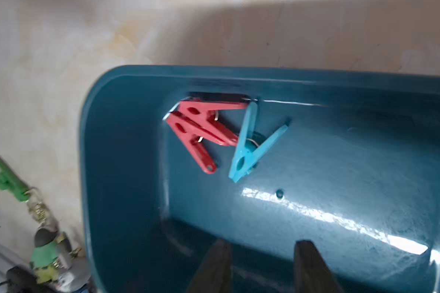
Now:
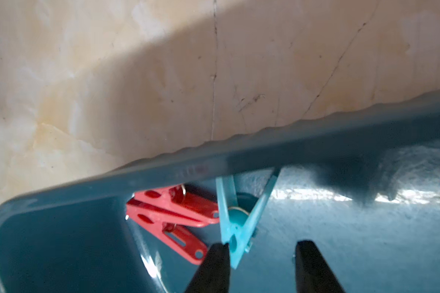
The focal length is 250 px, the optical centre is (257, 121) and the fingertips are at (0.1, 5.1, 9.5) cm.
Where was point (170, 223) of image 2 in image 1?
[198, 136]
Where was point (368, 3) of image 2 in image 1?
[384, 32]
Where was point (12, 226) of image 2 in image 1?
[112, 86]
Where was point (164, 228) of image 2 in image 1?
[192, 139]
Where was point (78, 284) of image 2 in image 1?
[118, 156]
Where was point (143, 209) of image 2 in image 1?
[181, 120]
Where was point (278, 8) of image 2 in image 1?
[327, 14]
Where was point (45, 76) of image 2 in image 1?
[138, 0]
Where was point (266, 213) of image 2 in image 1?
[271, 152]
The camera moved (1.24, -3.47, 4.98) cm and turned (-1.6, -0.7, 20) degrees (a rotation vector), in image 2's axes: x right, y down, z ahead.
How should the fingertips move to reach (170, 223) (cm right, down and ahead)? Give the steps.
In image 1: (198, 136)
Lens distortion: small, but non-square pixels can throw off triangulation
Depth by eye ≈ 15.1 cm
Right of the camera ≈ -5.3 cm
Down from the camera ≈ 5.8 cm
Offset = (right, down, depth) − fingertips = (-5.3, 5.8, 15.1) − (0.1, 5.1, 9.5) = (-5.4, 0.7, 5.6) cm
If I closed now, would that point be between the fingertips? no
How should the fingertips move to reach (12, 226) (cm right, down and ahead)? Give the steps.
In image 1: (112, 86)
Lens distortion: small
Without the rotation = (112, 86) rotated by (1.6, 0.7, -20) degrees = (111, 130)
Shift in x = 111 − 12 = 99 px
Pixels from centre = 111 − 257 = -146 px
Depth = (focal length × move right − pixels from centre × move ahead) / shift = (250 × 1.24 − (-146) × 4.98) / 99 = (310 − (-727.08)) / 99 = 1037.08 / 99 = 10.5 cm
Right of the camera ≈ -10.4 cm
Down from the camera ≈ 4.1 cm
Offset = (right, down, depth) − fingertips = (-10.4, 4.1, 10.5) − (0.1, 5.1, 9.5) = (-10.5, -1.0, 1.0) cm
If I closed now, would that point be between the fingertips? no
